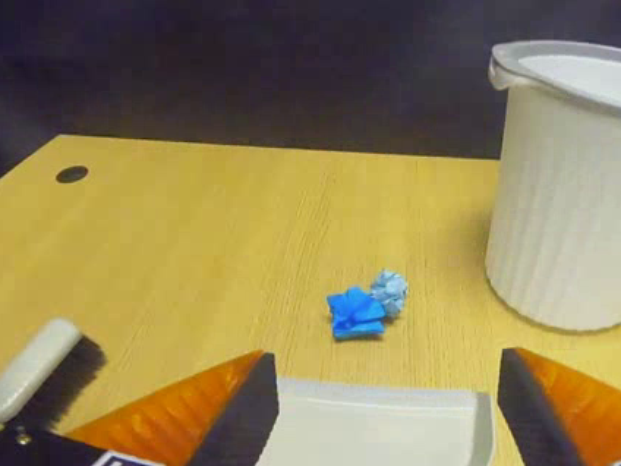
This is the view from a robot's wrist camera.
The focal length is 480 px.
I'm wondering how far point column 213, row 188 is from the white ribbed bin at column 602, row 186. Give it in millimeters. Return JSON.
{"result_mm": 445}
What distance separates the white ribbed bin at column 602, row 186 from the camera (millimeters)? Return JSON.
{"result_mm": 256}
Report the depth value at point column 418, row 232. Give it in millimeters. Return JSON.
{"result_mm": 479}
